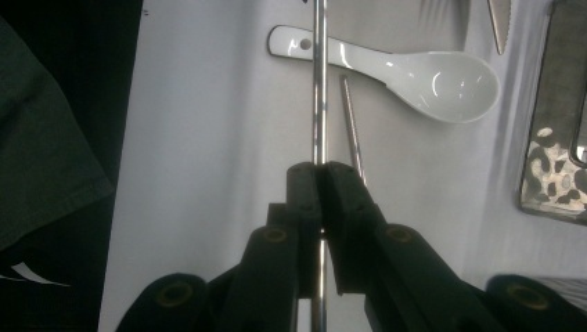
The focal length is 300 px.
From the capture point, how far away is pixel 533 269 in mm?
215

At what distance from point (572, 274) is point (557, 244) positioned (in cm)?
2.8

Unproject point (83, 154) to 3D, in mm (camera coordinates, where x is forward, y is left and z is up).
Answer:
(196, 137, 8)

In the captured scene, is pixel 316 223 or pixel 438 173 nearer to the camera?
pixel 316 223

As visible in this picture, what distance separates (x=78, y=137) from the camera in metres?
0.20

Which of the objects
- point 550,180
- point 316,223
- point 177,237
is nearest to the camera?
point 316,223

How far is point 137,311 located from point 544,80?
257 mm

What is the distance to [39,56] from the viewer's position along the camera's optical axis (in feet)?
0.62

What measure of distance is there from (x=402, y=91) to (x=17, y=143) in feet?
0.78

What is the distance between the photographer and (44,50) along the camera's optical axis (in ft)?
0.62

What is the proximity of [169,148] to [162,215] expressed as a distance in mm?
36

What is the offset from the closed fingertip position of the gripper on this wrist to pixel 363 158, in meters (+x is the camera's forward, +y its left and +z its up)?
(0.070, -0.034, 0.011)

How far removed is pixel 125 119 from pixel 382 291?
149mm

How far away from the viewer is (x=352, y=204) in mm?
78

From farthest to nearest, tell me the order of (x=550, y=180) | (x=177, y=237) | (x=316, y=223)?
1. (x=550, y=180)
2. (x=177, y=237)
3. (x=316, y=223)

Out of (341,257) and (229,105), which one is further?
(229,105)

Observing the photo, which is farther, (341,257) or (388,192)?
(388,192)

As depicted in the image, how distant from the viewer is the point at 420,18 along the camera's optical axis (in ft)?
0.61

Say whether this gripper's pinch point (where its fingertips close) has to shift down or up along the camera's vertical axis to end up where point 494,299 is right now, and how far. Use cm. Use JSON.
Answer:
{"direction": "down", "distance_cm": 1.7}

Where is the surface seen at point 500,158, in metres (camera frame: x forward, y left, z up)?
(0.203, -0.141, 0.005)

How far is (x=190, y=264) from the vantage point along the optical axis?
0.17 meters

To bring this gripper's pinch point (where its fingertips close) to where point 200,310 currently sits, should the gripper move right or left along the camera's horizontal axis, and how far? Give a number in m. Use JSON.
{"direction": "left", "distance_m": 0.025}

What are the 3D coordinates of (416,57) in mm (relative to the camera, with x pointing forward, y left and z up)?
(174, -72, 63)

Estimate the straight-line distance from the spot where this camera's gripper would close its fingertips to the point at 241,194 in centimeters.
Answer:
6.9

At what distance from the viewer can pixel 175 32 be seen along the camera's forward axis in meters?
0.16

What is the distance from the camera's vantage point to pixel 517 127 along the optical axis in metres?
0.20

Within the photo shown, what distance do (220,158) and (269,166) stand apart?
27 millimetres
